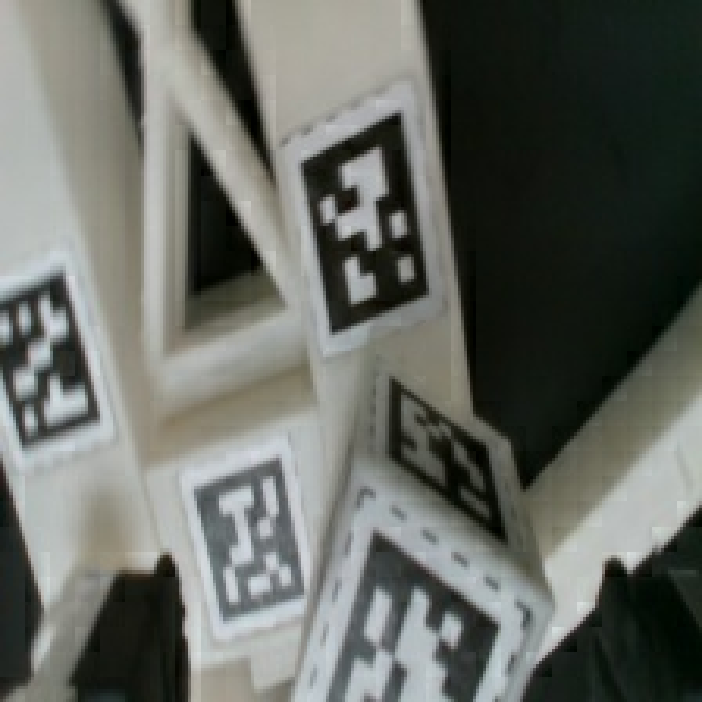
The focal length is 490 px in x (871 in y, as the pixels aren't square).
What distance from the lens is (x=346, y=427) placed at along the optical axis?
0.329 feet

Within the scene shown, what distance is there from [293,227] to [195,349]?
0.029 meters

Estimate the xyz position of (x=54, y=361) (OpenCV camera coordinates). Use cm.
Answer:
(-6.2, 0.2, 10.2)

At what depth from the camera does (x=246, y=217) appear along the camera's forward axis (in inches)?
4.05

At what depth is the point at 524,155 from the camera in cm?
18.4

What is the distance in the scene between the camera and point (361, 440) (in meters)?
0.071

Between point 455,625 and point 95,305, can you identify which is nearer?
point 455,625

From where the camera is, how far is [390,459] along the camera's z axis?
0.235ft

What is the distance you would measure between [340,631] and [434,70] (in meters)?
0.137

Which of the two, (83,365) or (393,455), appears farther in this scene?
(83,365)

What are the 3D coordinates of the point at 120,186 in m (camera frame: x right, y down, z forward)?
(-0.051, -0.019, 0.107)

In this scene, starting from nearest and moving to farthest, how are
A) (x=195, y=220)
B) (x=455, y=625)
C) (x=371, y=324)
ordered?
(x=455, y=625) → (x=371, y=324) → (x=195, y=220)

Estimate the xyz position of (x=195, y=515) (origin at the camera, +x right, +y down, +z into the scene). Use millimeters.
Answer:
(-34, 20, 106)

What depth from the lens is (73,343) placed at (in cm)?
10.1

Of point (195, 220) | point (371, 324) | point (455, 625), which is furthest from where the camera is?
point (195, 220)

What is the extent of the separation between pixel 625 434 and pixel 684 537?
2.20 inches

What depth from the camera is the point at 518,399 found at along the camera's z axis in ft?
0.666

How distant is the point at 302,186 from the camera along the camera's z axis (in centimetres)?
9.1

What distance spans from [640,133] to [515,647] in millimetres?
152

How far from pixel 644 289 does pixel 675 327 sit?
0.045 feet

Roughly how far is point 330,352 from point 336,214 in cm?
1.6

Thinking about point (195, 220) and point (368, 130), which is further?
point (195, 220)

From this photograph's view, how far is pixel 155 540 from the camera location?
0.108 m
